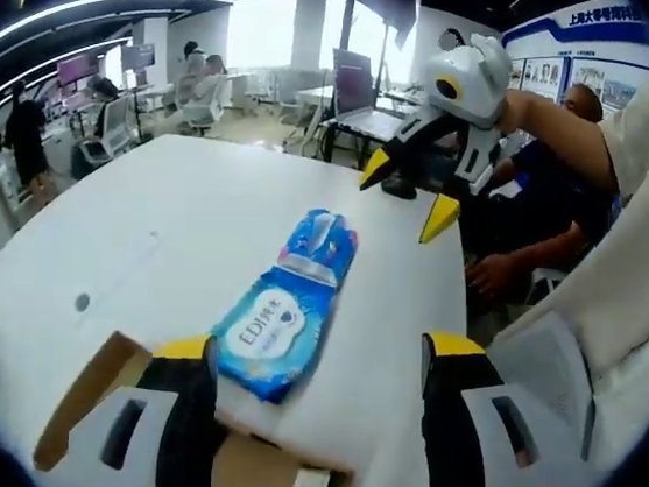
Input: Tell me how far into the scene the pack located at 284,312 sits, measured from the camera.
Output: 29.8 cm.
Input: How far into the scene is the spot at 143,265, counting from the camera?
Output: 35.4 cm.
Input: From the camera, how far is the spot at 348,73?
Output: 68.1 cm.
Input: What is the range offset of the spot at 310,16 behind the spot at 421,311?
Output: 270.1 cm.
